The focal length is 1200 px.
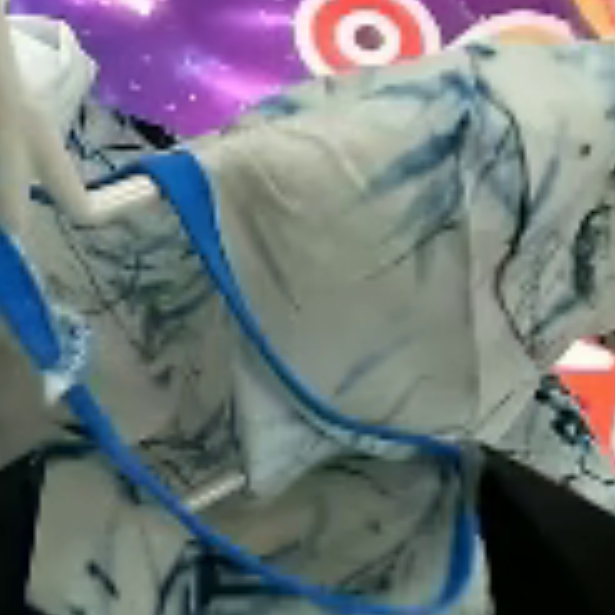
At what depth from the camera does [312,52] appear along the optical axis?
72.8cm

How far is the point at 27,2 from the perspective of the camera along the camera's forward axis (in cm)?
70.9

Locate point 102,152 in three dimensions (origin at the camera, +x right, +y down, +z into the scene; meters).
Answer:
(-0.116, -0.088, 0.676)

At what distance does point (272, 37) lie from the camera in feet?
2.387

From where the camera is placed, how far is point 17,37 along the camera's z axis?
68.3cm

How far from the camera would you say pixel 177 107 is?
698mm

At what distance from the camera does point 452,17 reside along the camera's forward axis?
29.76 inches

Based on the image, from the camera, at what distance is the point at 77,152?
674mm

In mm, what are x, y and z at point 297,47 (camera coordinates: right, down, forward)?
(-6, -157, 728)

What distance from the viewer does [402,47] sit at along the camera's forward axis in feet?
2.431

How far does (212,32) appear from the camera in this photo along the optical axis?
0.722m
